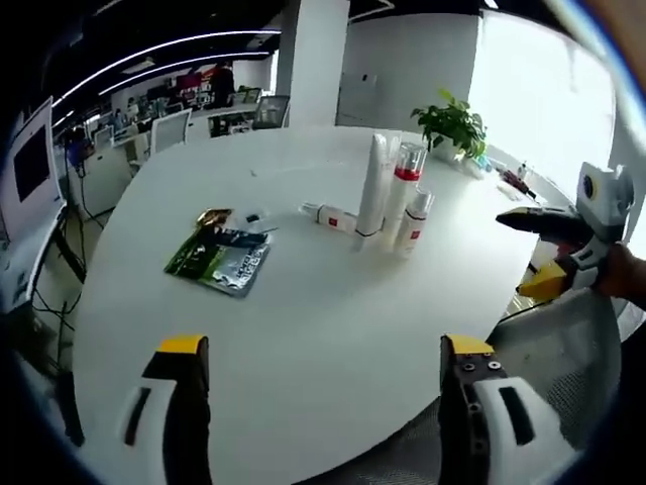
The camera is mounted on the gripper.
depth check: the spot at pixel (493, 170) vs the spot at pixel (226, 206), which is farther The spot at pixel (493, 170).
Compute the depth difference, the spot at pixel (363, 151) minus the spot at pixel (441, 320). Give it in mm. Roughly 515 millimeters.
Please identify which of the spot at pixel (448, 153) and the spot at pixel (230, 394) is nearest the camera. The spot at pixel (230, 394).
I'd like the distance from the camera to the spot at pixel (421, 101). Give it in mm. Roughly 2094 millimeters.
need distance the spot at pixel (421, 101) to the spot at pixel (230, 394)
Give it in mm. Roughly 3050 millimeters.
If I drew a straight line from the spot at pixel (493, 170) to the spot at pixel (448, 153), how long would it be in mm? Roughly 593 millimeters.
